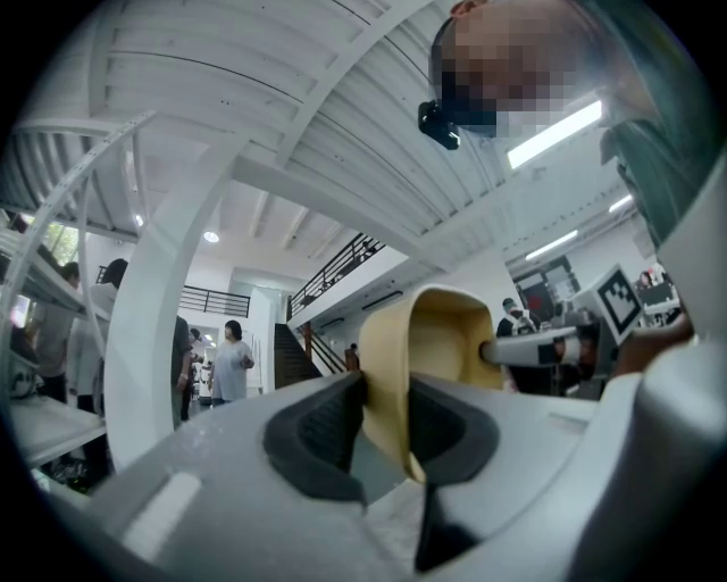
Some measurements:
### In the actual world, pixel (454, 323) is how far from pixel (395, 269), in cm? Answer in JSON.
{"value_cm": 261.8}

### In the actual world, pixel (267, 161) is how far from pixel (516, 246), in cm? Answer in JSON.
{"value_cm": 429.0}

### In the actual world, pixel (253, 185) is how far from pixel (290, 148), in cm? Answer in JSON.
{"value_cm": 41.0}

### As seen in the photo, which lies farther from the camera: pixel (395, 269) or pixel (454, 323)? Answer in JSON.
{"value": "pixel (395, 269)"}

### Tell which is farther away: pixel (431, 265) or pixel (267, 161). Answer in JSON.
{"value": "pixel (431, 265)"}

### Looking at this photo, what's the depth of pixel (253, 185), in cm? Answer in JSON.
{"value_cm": 108.1}

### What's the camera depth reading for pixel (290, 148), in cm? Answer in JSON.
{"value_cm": 97.1}

